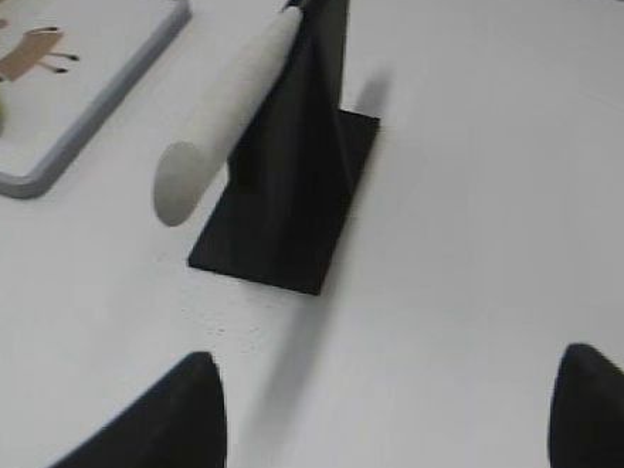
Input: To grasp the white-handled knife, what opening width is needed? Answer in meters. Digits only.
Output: 0.02
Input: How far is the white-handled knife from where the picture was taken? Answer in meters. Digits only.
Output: 0.27
